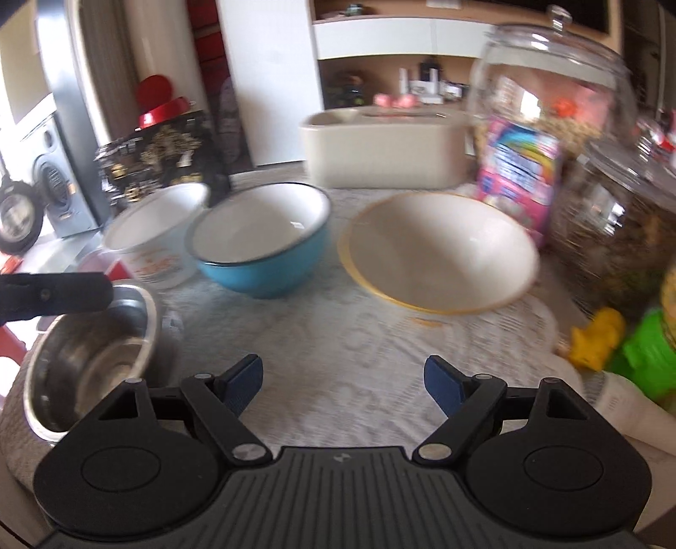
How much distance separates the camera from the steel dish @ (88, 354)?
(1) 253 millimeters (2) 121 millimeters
(1)
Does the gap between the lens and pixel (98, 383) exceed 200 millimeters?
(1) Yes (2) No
(1)
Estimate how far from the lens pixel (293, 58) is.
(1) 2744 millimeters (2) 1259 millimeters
(2)
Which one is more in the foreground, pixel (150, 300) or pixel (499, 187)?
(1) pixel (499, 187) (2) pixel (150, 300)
(2)
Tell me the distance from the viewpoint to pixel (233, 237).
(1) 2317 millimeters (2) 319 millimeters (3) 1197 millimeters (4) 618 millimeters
(2)
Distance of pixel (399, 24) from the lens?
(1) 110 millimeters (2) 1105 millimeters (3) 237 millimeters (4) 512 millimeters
(2)
